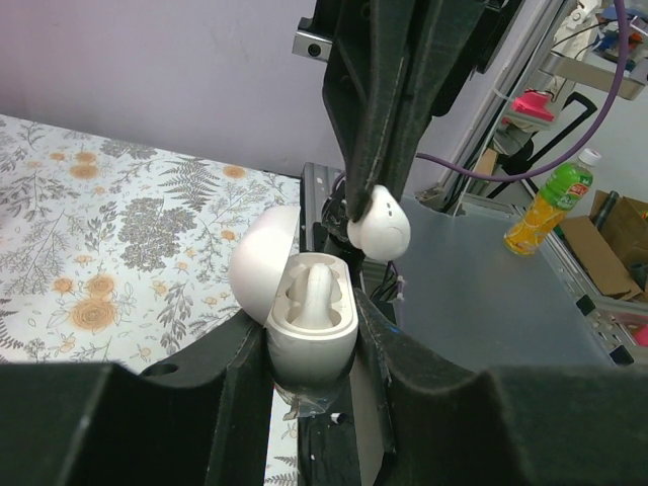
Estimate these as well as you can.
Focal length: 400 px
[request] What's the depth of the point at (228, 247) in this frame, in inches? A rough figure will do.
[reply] The point at (228, 247) sits about 23 in away.
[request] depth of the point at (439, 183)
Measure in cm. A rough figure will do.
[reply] Somewhere near 83 cm.
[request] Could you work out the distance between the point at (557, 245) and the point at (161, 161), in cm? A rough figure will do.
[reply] Just about 82 cm.
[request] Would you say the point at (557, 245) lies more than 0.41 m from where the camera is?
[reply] Yes.
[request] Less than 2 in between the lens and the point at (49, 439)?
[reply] Yes.
